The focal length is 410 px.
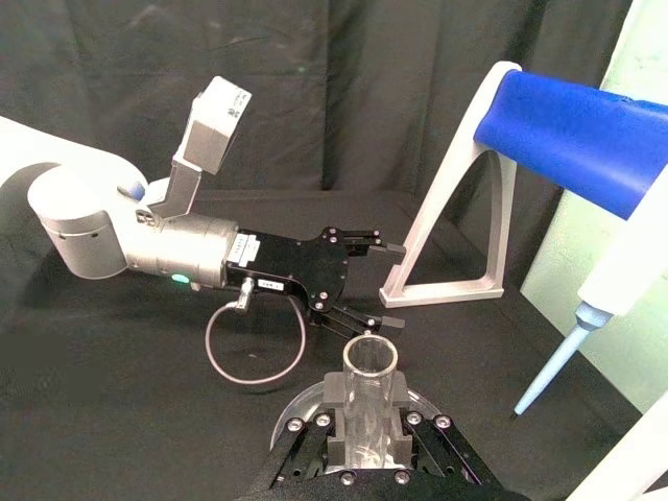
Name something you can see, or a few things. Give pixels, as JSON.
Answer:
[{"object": "test tube", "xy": [370, 377]}]

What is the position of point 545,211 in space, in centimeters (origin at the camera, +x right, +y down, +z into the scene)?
(44.1, -8.4, 85.0)

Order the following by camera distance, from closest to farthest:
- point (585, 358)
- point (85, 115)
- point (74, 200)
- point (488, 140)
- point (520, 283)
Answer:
point (74, 200) < point (488, 140) < point (585, 358) < point (85, 115) < point (520, 283)

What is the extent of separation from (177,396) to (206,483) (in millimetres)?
85

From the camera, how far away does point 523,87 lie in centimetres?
35.6

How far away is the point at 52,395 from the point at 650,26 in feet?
3.074

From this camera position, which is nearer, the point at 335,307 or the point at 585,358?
the point at 335,307

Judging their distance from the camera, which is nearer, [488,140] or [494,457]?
[494,457]

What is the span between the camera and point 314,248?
0.351 m

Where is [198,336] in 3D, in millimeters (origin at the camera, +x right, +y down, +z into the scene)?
(-137, 87, 417)

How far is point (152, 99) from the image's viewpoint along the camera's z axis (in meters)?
0.658

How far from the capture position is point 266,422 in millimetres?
342

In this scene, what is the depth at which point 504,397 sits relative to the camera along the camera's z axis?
39.3cm

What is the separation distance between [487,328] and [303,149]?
44.5 centimetres

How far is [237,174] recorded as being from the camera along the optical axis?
748 mm

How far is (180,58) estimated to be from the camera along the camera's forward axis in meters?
0.631

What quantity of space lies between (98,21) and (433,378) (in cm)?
66.4

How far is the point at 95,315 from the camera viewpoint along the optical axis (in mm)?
427
